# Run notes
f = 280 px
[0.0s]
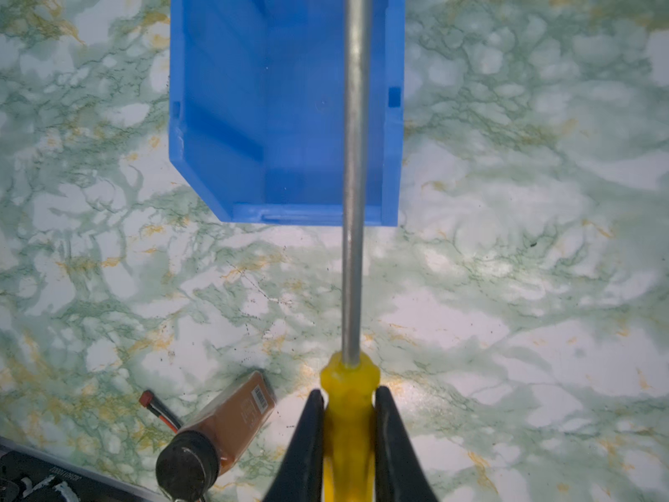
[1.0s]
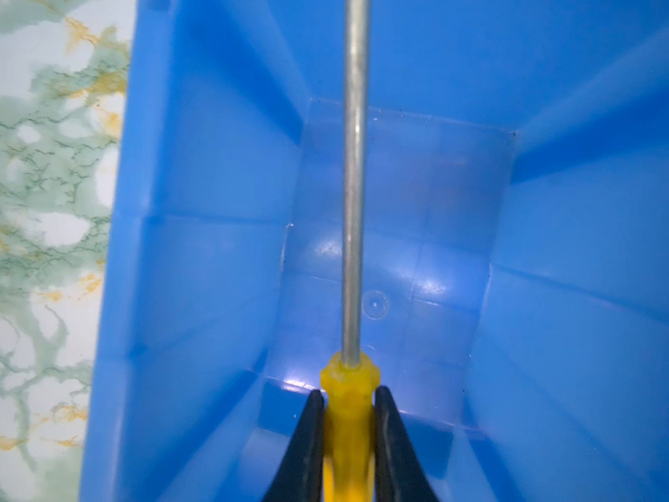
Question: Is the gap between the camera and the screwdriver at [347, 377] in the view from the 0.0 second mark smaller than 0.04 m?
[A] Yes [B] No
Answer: B

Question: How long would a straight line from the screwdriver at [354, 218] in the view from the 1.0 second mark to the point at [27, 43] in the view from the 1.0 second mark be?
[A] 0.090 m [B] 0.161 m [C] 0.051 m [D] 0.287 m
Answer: D

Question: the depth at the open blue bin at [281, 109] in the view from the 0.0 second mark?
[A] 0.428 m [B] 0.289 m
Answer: B

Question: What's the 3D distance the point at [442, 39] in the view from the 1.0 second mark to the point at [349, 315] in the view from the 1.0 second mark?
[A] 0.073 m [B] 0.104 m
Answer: B

